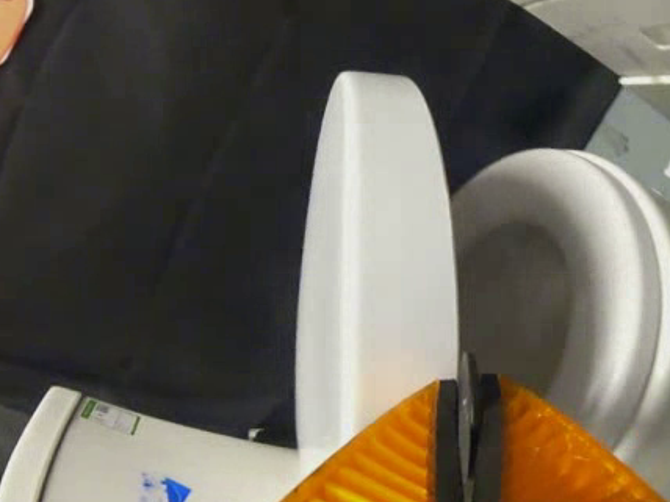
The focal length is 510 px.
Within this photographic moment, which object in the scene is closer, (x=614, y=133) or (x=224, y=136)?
(x=614, y=133)

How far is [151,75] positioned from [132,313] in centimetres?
51.2

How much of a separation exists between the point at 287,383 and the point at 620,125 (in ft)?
2.949

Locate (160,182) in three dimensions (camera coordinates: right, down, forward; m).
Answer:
(-0.310, -0.125, 0.858)

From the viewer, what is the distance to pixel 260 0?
756 mm

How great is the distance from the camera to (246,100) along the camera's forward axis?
0.822 m

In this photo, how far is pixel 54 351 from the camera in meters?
1.001

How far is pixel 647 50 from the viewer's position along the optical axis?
10.10 inches

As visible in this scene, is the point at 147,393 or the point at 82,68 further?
the point at 147,393

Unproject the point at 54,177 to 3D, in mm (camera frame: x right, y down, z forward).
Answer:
(-519, -126, 824)

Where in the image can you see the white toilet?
(655, 318)

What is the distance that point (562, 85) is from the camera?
88.4 cm

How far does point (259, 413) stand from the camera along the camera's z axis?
3.748 ft

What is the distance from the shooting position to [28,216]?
33.40 inches

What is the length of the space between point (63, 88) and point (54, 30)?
119mm

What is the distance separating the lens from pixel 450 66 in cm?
84.6

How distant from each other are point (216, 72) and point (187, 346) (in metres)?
0.612

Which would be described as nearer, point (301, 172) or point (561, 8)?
point (561, 8)
